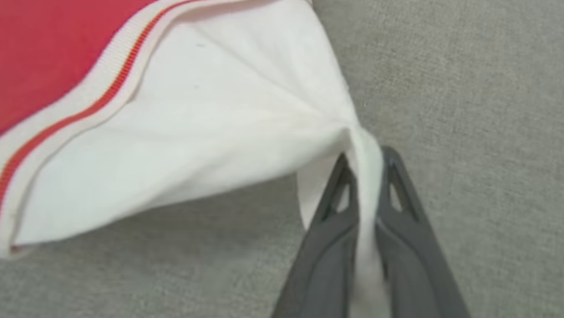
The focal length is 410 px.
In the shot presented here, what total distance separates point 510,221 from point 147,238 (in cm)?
14.6

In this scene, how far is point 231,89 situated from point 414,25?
12.0 centimetres

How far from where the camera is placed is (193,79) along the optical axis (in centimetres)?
14.7

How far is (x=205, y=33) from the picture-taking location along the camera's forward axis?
0.161 metres

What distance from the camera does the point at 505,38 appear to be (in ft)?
0.671

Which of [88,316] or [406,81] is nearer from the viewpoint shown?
[88,316]

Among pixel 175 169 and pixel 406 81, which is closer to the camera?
pixel 175 169

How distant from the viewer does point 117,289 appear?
159mm

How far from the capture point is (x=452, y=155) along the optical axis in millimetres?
174

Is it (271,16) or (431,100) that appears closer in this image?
(271,16)

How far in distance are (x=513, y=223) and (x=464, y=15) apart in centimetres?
12.0

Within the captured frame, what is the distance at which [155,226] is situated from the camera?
0.547ft

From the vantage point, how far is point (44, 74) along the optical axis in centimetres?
16.3

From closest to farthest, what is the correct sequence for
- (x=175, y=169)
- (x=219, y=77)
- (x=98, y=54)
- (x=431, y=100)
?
(x=175, y=169)
(x=219, y=77)
(x=98, y=54)
(x=431, y=100)

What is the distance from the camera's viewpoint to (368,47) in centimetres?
20.0

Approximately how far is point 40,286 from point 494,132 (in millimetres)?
192

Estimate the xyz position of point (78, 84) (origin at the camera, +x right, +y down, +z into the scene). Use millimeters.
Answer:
(-70, -27, 158)

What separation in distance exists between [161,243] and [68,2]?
0.108 metres

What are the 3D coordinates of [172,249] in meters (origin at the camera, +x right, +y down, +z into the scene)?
(-0.039, 0.033, 0.163)

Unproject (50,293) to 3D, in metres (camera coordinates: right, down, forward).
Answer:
(-0.079, 0.046, 0.160)

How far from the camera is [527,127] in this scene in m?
0.180

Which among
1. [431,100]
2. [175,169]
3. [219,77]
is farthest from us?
[431,100]

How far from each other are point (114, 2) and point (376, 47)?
0.118 m
